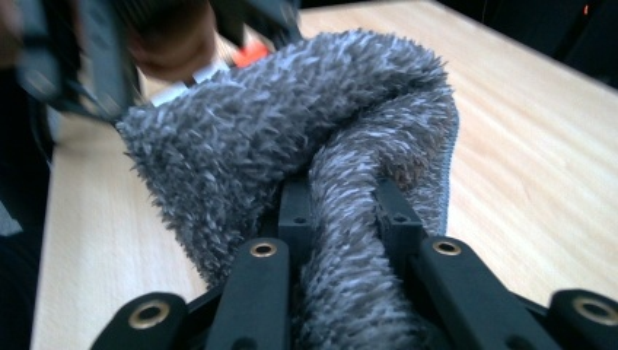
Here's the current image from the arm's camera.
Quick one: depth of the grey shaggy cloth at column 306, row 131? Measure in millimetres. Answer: It's 91 mm away.
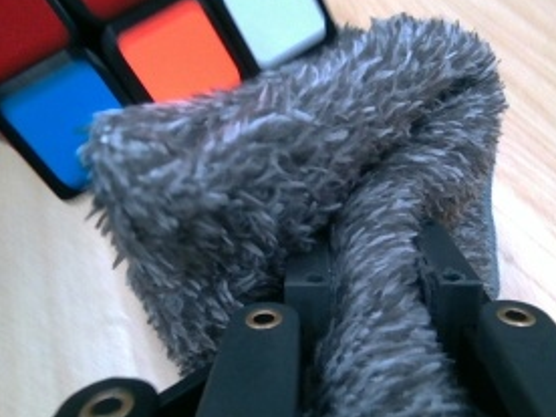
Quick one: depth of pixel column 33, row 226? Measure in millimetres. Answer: It's 203 mm away.
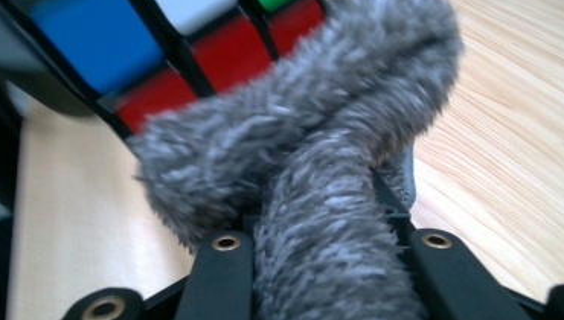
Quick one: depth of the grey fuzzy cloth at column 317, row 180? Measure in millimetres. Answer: It's 77 mm away.
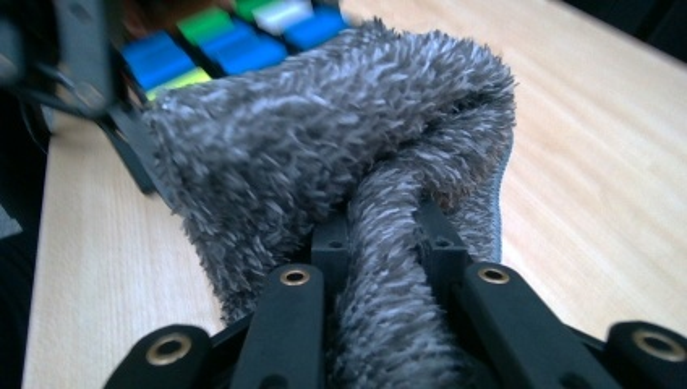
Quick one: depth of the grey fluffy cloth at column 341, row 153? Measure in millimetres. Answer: It's 86 mm away.
